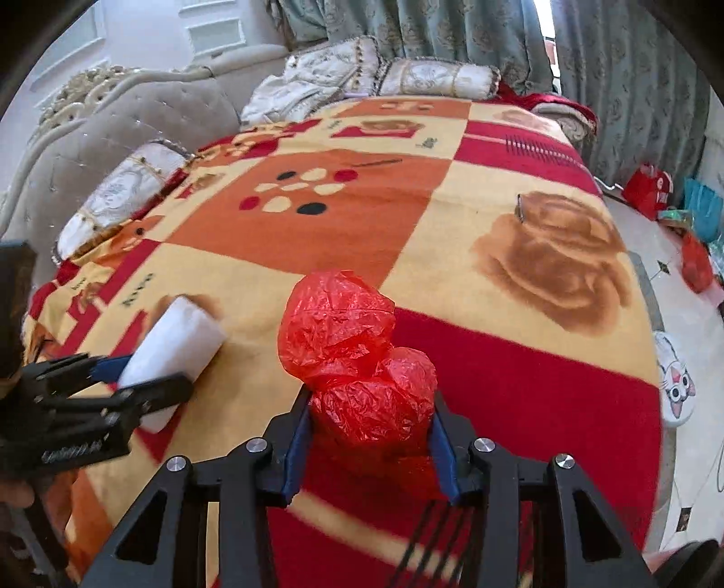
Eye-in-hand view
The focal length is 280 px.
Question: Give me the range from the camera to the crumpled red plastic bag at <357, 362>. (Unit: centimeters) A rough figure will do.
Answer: 10 centimeters

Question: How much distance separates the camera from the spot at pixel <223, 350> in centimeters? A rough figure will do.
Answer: 18 centimeters

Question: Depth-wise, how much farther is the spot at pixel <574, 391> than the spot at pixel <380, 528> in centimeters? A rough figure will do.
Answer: 2 centimeters

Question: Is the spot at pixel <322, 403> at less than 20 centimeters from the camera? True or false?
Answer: true

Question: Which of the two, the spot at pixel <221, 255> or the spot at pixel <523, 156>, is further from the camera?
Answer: the spot at pixel <523, 156>

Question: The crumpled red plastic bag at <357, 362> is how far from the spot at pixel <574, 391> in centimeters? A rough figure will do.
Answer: 13 centimeters

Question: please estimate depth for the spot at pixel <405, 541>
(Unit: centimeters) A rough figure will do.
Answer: 10 centimeters

